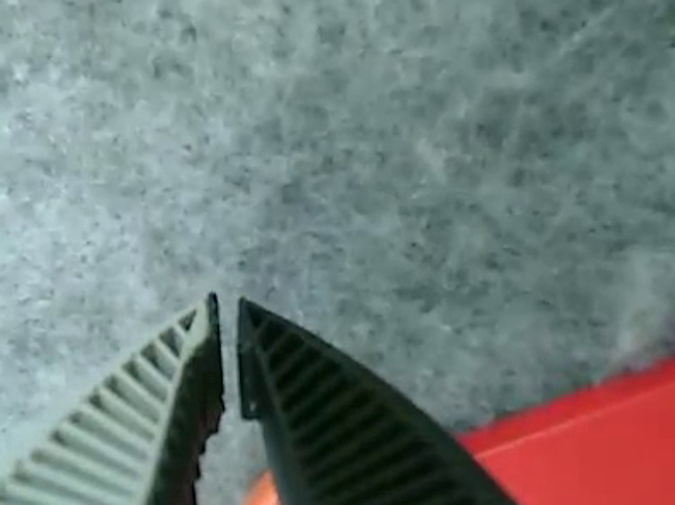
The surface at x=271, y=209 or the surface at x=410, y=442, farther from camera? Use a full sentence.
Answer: Of the pair the surface at x=271, y=209 and the surface at x=410, y=442, the one farther out is the surface at x=271, y=209.
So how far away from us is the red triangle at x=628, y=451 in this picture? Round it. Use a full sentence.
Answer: The z-distance from the camera to the red triangle at x=628, y=451 is 13 cm.
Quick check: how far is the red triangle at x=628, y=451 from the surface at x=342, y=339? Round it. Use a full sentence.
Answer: The red triangle at x=628, y=451 and the surface at x=342, y=339 are 5 cm apart.
